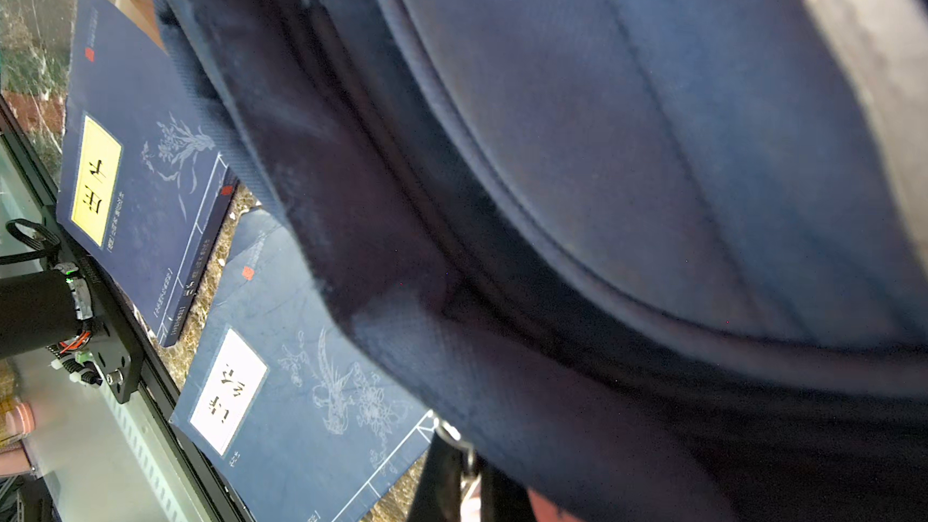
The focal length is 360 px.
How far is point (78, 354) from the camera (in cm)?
37.1
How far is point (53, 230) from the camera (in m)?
0.359
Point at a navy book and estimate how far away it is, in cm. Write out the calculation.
Position in the image: (306, 427)
Opposite edges: (212, 306), (376, 500)
Span in pixels = √((376 − 212)² + (500 − 306)²) = 254 px
Real span ≈ 12.9 cm
Distance from the camera = focal length × real span ÷ span in pixels = 360 × 12.9 ÷ 254 = 18.3 cm
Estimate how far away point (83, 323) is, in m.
0.329
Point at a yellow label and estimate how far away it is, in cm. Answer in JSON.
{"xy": [101, 150], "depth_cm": 24.2}
